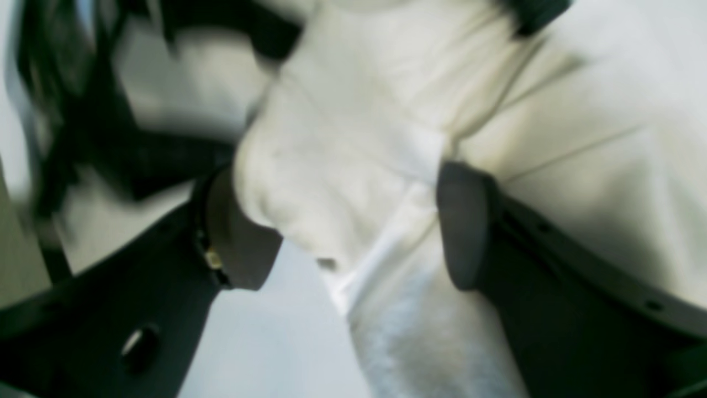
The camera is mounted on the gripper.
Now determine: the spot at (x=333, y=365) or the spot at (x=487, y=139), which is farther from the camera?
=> The spot at (x=333, y=365).
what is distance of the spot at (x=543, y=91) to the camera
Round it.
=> 11 cm.
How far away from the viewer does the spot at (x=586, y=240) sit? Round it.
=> 11 cm.
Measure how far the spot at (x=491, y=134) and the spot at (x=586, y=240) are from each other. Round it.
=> 5 cm.
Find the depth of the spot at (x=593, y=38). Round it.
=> 12 cm.
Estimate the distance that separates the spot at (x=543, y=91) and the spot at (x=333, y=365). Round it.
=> 16 cm.
